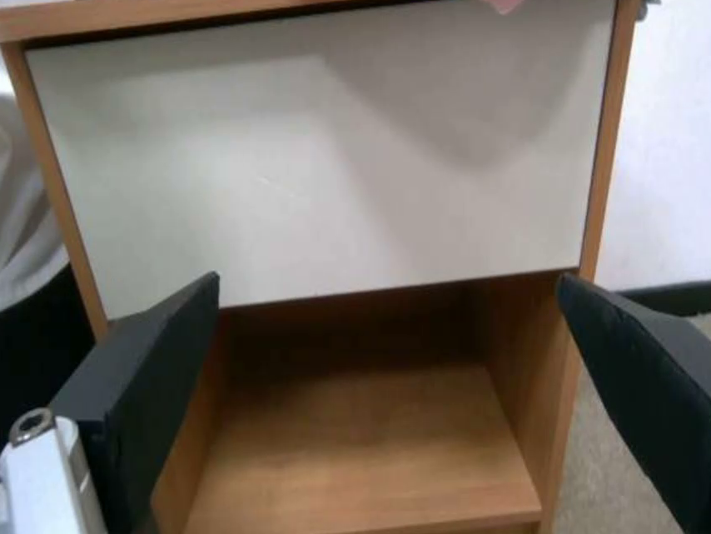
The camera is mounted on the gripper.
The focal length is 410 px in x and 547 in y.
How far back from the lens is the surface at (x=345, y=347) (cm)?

62.2 centimeters

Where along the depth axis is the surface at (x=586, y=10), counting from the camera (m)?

0.242 meters

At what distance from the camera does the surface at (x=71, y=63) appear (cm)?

24.5 centimeters

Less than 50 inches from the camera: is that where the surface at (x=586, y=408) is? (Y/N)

Y

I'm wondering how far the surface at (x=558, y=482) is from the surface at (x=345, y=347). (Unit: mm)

322 millimeters

